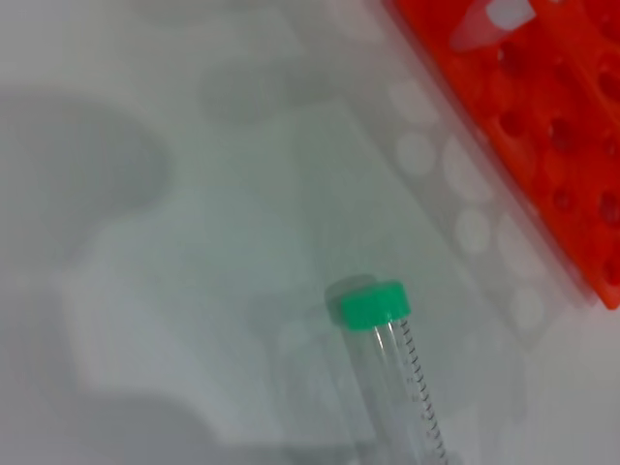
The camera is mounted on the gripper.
For this image, determine the depth of the green cap seen at (368, 302). Roughly is fine. Spell it out. Answer: one hundred eighty-six millimetres
Which is farther from the spot the photo was taken from, the surface at (89, 52) or the surface at (459, 43)? Answer: the surface at (459, 43)
Length of the straight line joining the green cap seen at (368, 302) and the surface at (459, 43)? Roughly is fine. Spell it out. Answer: ninety-six millimetres
How far does the camera sit from the surface at (75, 167)? Roughly is fine. Spell it out. Answer: one hundred sixty-eight millimetres
How much is the distance from the surface at (75, 167) to the surface at (165, 50)? Roughly is fine. Spell it out. Answer: forty-five millimetres
